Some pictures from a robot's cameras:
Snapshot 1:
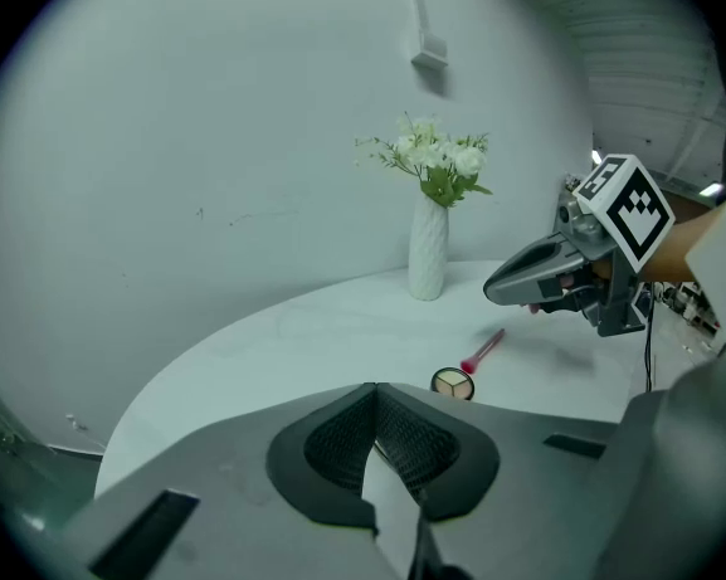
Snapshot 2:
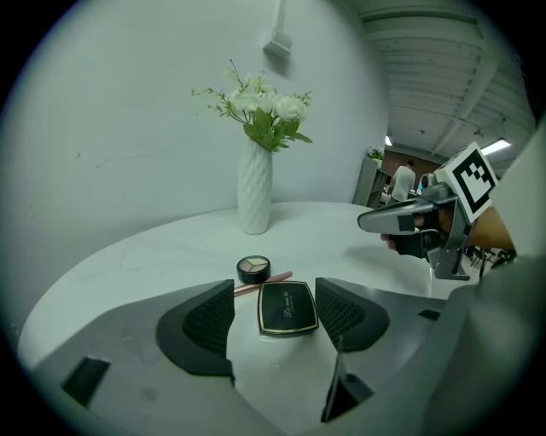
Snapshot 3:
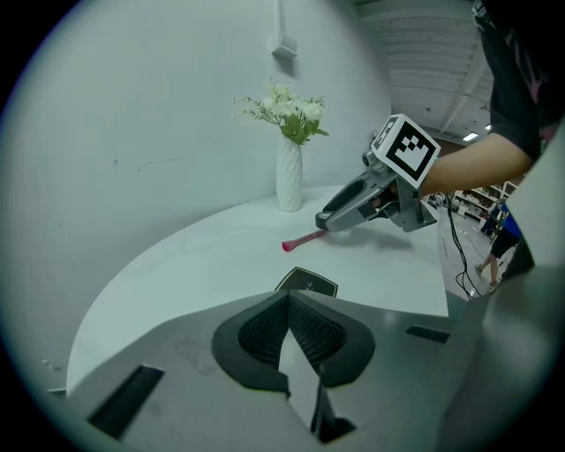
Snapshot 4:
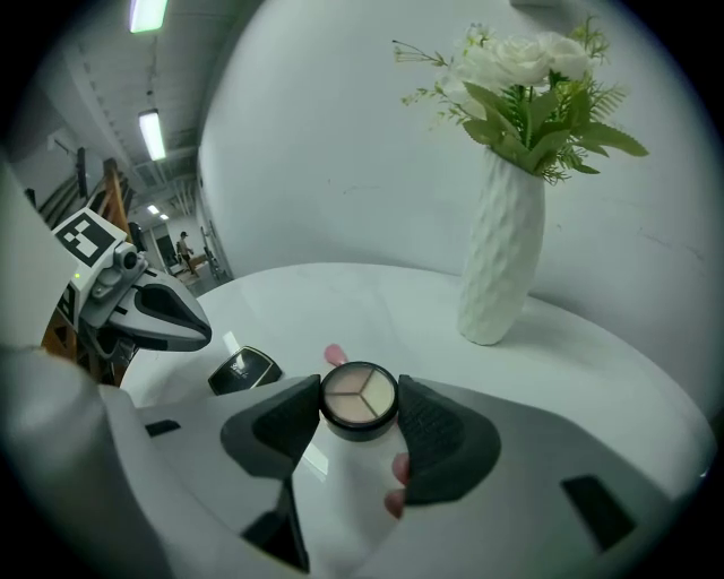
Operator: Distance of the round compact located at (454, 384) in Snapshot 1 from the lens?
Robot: Looks like 183 millimeters.
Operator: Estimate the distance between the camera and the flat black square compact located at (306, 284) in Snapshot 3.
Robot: The flat black square compact located at (306, 284) in Snapshot 3 sits about 152 millimeters away.
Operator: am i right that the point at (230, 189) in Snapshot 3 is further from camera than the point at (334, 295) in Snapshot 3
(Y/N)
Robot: Y.
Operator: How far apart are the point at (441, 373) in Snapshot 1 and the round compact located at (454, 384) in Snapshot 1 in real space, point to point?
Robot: About 21 millimeters, straight-line.
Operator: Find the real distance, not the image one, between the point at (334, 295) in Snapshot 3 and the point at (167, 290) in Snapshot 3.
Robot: ~241 millimeters
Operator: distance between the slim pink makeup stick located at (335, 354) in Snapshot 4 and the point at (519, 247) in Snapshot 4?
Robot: Somewhere around 197 millimeters.
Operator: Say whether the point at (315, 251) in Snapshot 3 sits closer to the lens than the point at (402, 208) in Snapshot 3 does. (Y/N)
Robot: N.
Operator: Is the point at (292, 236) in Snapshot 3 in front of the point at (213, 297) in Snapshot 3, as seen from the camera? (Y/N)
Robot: N.
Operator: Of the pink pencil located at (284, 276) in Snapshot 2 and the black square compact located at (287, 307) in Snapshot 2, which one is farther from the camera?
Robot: I think the pink pencil.
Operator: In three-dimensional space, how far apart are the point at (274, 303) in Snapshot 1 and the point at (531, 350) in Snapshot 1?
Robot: Estimated: 505 millimeters.
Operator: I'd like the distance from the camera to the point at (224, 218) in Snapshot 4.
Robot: That's 1473 millimeters.
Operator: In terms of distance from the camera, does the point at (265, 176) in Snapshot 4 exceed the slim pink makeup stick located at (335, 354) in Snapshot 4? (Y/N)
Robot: Y.
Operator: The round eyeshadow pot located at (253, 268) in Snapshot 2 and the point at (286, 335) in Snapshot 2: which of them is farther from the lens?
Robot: The round eyeshadow pot located at (253, 268) in Snapshot 2 is the more distant one.
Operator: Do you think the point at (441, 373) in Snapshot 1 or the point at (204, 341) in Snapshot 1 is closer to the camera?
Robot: The point at (441, 373) in Snapshot 1 sits closer.
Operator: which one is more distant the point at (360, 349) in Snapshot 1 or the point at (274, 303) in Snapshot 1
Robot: The point at (274, 303) in Snapshot 1 lies farther out.
